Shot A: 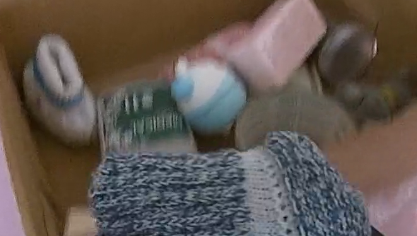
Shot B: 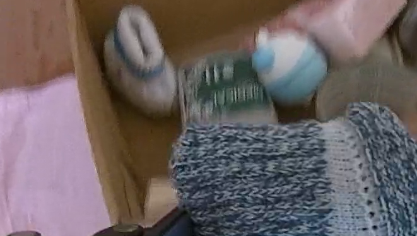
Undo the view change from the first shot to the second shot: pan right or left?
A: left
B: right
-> B
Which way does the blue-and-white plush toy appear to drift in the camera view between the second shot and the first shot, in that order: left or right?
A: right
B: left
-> B
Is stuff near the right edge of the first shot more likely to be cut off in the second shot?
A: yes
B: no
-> A
